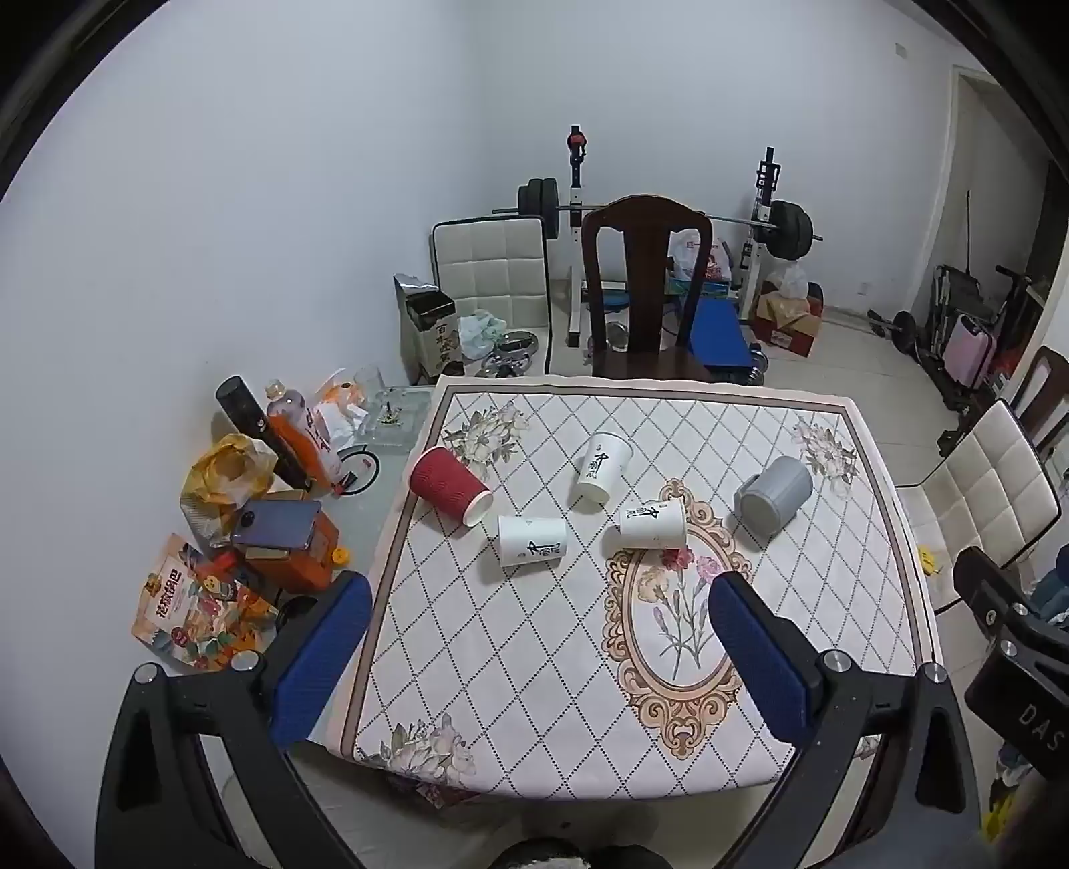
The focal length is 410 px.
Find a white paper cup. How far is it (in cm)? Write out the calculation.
Location: (525, 541)
Endpoints: (498, 541), (567, 541)
Apparent size = 567 − 498 = 69 px
Actual size ≈ 9.0 cm
Distance from the camera = focal length × actual size / apparent size = 410 × 9.0 / 69 = 53.5 cm
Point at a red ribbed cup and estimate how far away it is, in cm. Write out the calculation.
Location: (439, 478)
Endpoints: (416, 461), (487, 510)
Apparent size = √((487 − 416)² + (510 − 461)²) = 86 px
Actual size ≈ 12.7 cm
Distance from the camera = focal length × actual size / apparent size = 410 × 12.7 / 86 = 60.5 cm
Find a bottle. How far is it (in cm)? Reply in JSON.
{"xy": [291, 418], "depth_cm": 55.1}
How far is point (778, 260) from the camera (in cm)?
178.7
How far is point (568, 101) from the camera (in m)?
1.522
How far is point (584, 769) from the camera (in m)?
0.376
